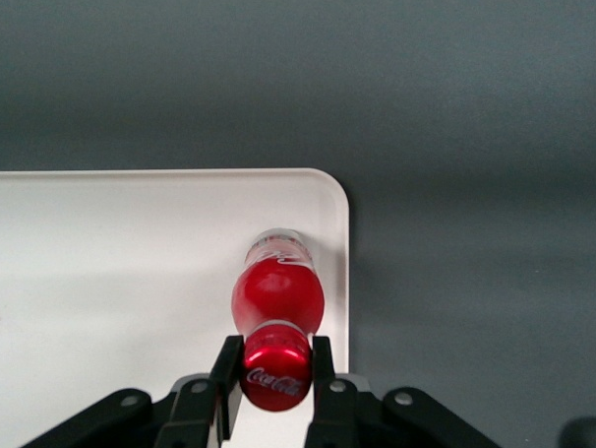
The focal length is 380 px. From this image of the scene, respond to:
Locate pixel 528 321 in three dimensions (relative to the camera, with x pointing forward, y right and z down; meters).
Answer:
(0.320, 0.196, 0.083)

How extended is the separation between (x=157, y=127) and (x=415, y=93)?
0.735ft

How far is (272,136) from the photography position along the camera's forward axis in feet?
1.070

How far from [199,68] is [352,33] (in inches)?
5.33

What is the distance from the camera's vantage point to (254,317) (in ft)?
0.542

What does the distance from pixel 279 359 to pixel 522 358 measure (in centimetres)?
28.6

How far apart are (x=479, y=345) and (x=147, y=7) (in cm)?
40.9

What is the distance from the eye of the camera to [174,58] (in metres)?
0.328

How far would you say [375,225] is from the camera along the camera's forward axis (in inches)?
12.74

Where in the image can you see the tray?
[126,276]

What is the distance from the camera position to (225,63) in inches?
12.88

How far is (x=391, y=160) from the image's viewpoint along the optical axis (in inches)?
12.75

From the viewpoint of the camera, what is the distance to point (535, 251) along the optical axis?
320mm

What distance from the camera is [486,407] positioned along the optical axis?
1.050 feet

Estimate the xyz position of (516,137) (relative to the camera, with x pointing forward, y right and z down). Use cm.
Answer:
(32.2, 18.6, -7.4)
